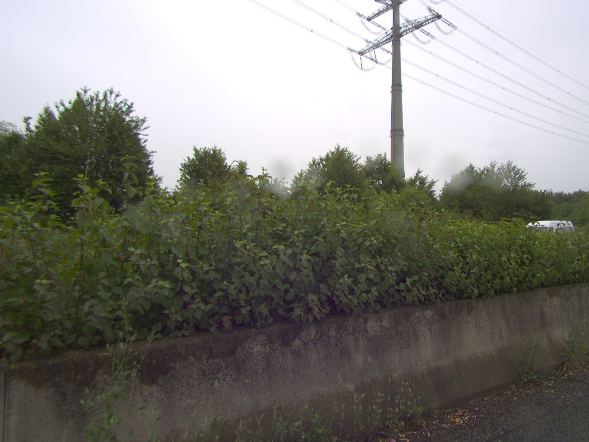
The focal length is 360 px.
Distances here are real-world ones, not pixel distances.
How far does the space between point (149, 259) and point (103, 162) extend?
86.0 feet

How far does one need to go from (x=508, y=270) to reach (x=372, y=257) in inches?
67.9

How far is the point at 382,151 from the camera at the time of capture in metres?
43.5

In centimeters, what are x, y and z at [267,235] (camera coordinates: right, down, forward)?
(-22, 11, 295)

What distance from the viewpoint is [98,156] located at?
24.8 meters

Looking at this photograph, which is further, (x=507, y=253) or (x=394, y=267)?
(x=507, y=253)

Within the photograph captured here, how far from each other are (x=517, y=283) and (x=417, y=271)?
4.59 feet

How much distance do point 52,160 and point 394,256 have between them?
28723mm

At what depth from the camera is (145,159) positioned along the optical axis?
28.7 metres

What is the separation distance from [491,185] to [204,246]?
43.6m

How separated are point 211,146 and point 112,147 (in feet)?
28.8

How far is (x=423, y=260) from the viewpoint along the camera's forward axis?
310cm

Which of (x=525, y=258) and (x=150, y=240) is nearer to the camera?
(x=150, y=240)

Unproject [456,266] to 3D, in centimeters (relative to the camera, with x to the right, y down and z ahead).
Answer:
(165, 45, 370)

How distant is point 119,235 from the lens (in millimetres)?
2397

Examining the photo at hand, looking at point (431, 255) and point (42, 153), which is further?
point (42, 153)

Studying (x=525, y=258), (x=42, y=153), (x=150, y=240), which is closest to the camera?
(x=150, y=240)

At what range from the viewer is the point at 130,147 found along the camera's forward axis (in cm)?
2460

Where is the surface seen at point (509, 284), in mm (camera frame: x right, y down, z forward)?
(2295, 652, 3876)

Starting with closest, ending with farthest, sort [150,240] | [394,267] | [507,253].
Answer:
1. [150,240]
2. [394,267]
3. [507,253]

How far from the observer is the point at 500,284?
144 inches

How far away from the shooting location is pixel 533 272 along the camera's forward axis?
13.1 feet

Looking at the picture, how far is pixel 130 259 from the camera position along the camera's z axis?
2411mm
